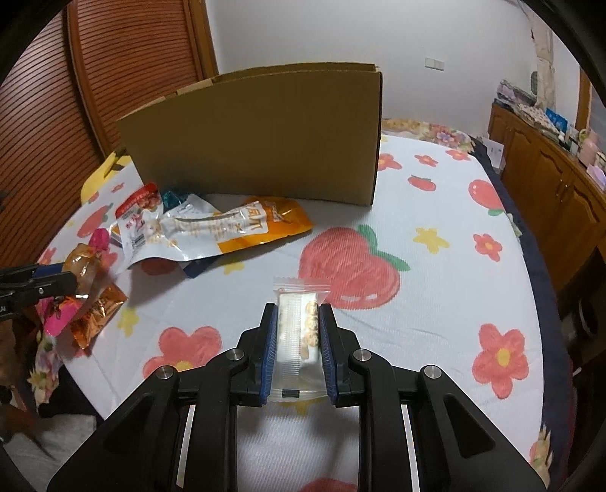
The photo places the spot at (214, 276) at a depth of 6.8 inches.
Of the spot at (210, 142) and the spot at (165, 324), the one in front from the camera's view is the spot at (165, 324).
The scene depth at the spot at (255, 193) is 9.4 inches.
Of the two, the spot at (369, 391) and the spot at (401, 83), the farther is the spot at (401, 83).
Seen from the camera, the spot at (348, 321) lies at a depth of 5.5 inches.
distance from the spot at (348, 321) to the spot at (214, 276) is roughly 4.1 inches
